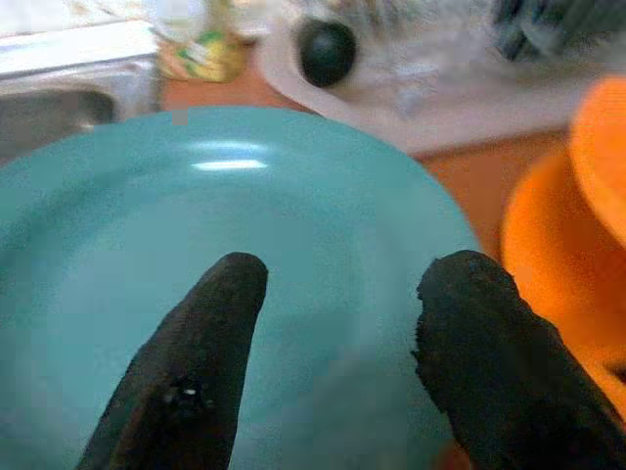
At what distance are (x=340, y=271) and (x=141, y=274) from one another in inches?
3.63

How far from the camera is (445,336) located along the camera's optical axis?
8.1 centimetres

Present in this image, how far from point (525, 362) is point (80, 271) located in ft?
0.603

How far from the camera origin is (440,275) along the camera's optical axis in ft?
0.295

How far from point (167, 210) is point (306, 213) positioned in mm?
75

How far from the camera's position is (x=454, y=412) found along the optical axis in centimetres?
7.6

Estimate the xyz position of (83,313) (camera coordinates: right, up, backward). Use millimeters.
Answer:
(-96, -35, -166)

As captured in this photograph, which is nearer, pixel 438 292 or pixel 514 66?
pixel 438 292

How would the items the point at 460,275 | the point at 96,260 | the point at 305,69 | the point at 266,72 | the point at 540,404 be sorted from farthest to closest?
the point at 266,72 > the point at 305,69 > the point at 96,260 > the point at 460,275 > the point at 540,404

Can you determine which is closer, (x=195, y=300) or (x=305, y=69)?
(x=195, y=300)

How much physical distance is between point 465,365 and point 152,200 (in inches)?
7.40

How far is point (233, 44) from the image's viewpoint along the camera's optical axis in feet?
1.237

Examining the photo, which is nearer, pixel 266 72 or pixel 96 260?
pixel 96 260

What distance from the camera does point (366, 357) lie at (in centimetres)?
14.1

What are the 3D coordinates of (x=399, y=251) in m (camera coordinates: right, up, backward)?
(0.039, -0.009, -0.173)

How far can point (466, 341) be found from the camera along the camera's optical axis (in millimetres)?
74

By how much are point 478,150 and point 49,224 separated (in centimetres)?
25.3

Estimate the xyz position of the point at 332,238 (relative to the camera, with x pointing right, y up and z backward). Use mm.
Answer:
(11, -3, -193)

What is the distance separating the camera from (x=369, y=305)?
0.523 ft

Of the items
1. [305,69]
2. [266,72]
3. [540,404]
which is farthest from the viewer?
[266,72]

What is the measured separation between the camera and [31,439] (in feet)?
0.418

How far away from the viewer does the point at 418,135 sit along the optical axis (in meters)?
0.268

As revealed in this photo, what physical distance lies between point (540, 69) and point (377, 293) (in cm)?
28.0
